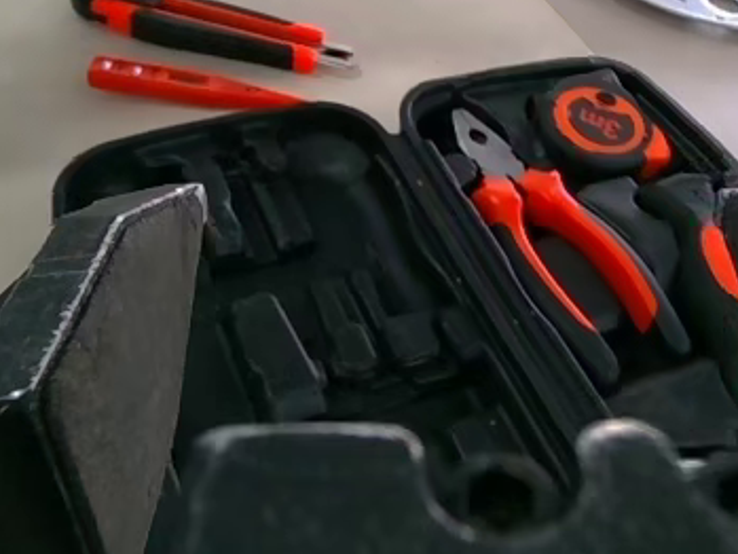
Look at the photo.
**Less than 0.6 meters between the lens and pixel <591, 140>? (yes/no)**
yes

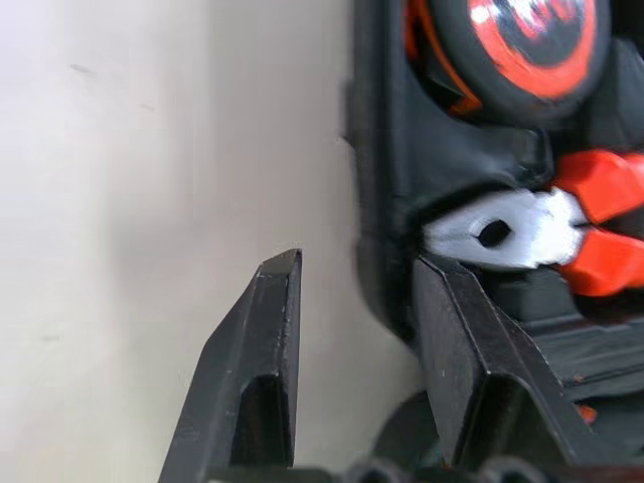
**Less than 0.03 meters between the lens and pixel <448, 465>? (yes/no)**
no

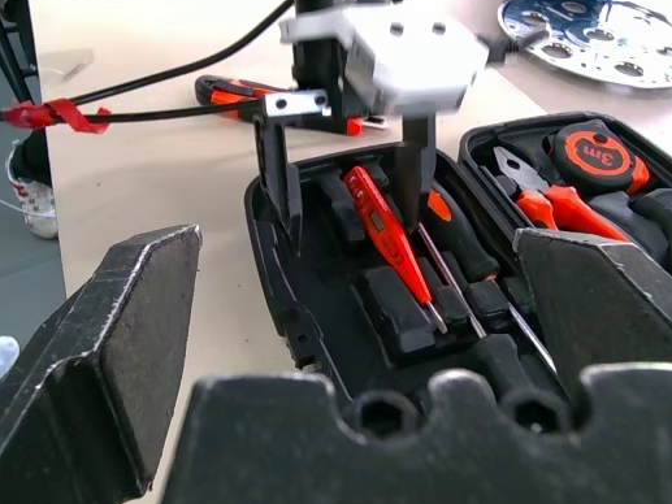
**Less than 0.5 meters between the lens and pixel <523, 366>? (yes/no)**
yes

